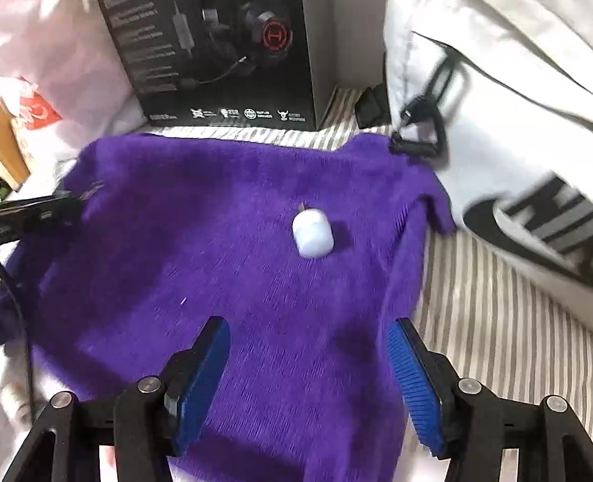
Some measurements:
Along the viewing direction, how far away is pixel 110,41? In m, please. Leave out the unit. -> 0.250
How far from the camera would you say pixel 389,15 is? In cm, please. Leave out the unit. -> 14.8
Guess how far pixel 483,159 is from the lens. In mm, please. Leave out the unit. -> 140
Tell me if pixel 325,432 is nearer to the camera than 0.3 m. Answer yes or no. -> Yes
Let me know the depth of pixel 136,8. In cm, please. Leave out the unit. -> 20.5
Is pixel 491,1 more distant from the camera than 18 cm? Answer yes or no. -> No
